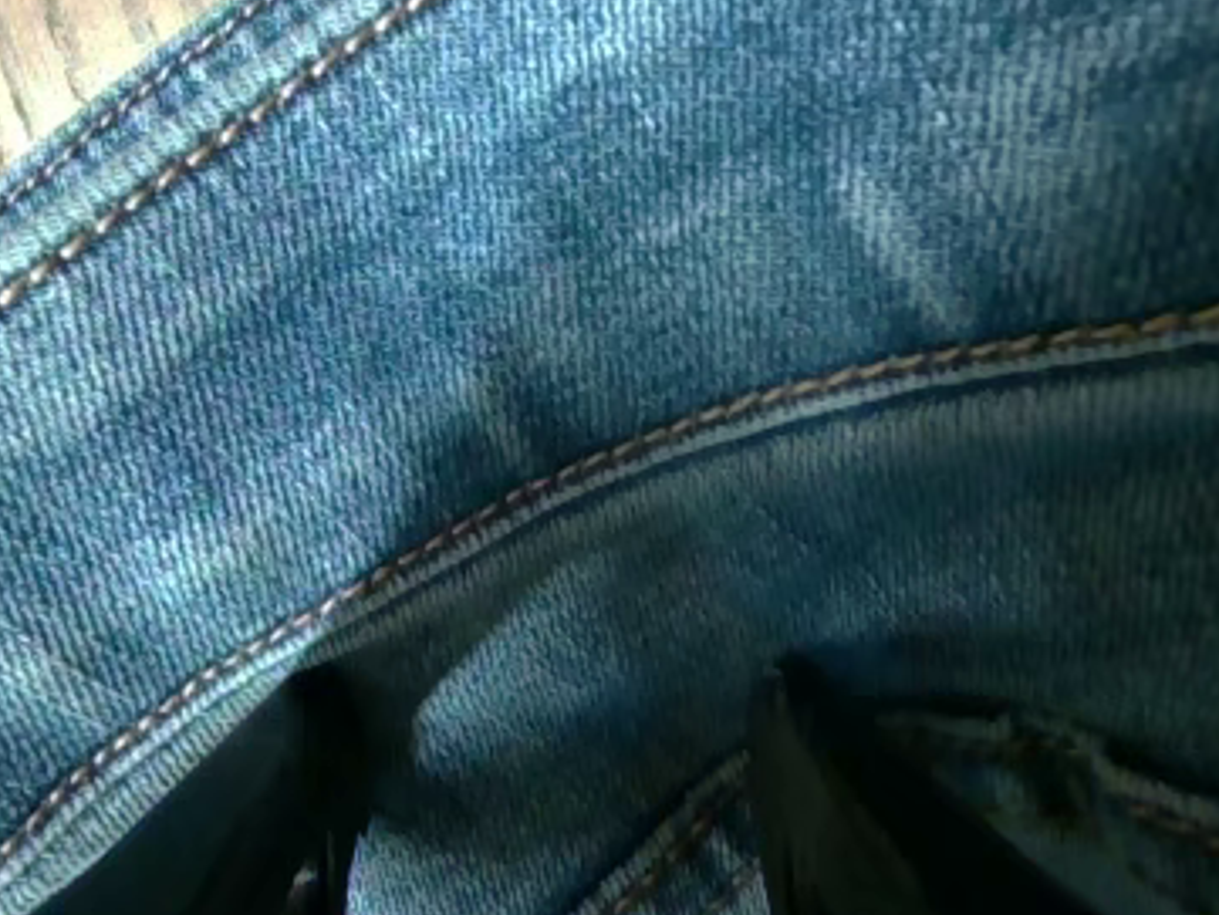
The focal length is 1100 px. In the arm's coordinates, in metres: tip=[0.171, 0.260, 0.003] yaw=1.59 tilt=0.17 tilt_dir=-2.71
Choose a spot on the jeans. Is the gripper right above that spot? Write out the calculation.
Jeans: at (862, 234)
Spot straight below the gripper: (546, 721)
Gap right in the picture ≈ 0.024 m
Gap up in the picture ≈ 0.044 m
Picture right, in the arm's axes = (cos(yaw), sin(yaw)) = (cos(1.59), sin(1.59)) = (-0.019, 1.000)
Picture up, in the arm's axes = (-sin(yaw), cos(yaw)) = (-1.000, -0.019)
Move = gap right × picture right + gap up × picture up = 0.024 × (-0.019, 1.000) + 0.044 × (-1.000, -0.019) = (-0.044, 0.023) m
New position = tip + move = (0.171, 0.260) + (-0.044, 0.023) = (0.127, 0.283) m
Length of the move = √((-0.044)² + 0.023²) = 0.050 m
Lined up (within 0.02 m)? 0.050 ≥ 0.02, so no
